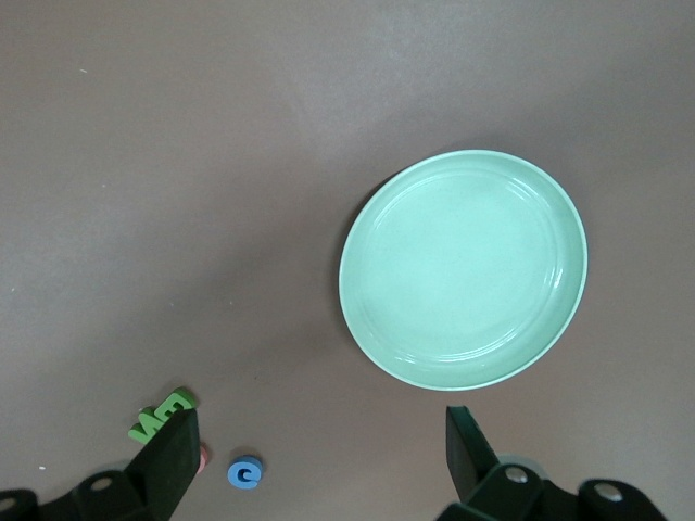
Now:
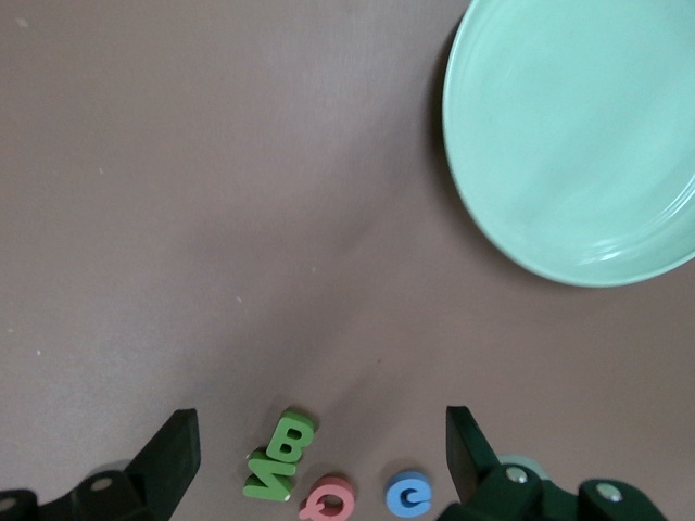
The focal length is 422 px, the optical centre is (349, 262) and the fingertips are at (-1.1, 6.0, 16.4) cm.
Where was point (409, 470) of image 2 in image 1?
[251, 456]
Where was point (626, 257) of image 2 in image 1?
[420, 368]
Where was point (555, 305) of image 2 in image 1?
[383, 381]
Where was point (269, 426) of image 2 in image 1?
[163, 395]
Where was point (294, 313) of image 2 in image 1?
[207, 327]
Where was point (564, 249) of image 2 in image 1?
[391, 347]
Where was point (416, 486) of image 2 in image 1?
[252, 469]
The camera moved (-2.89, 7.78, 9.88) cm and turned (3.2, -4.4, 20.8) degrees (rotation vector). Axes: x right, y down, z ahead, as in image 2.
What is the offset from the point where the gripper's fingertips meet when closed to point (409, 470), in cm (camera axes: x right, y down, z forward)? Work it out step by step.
Match in image 1: (251, 456)
Lens distortion: small
Without the rotation = (251, 456) rotated by (-3.2, 4.4, -20.8) degrees = (362, 500)
Shift in x = 362 − 409 = -47 px
Pixels from centre = 362 − 349 = 13 px
Depth = (focal length × move right − pixels from centre × move ahead) / shift = (422 × (-2.89) − 13 × 9.88) / (-47) = (-1219.58 − 128.44) / (-47) = -1348.02 / (-47) = 28.7 cm
Right of the camera ≈ 4.1 cm
Down from the camera ≈ 14.3 cm
Offset = (right, down, depth) − fingertips = (4.1, 14.3, 28.7) − (-1.1, 6.0, 16.4) = (5.2, 8.3, 12.3) cm
Between the fingers? no
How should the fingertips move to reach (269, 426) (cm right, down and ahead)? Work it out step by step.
Match in image 1: (163, 395)
Lens distortion: small
Without the rotation = (163, 395) rotated by (-3.2, 4.4, -20.8) degrees = (259, 469)
Shift in y = 469 − 426 = 43 px
Pixels from centre = 469 − 262 = 207 px
Depth = (focal length × move down − pixels from centre × move ahead) / shift = (422 × 7.78 − 207 × 9.88) / 43 = (3283.16 − 2045.16) / 43 = 1238 / 43 = 28.8 cm
Right of the camera = (x − centre x) × depth / focal length = (269 − 349) × 28.8 / 422 = -5.5 cm
Down from the camera = (y − centre y) × depth / focal length = (426 − 262) × 28.8 / 422 = 11.2 cm
Offset = (right, down, depth) − fingertips = (-5.5, 11.2, 28.8) − (-1.1, 6.0, 16.4) = (-4.4, 5.2, 12.4) cm
Between the fingers? no
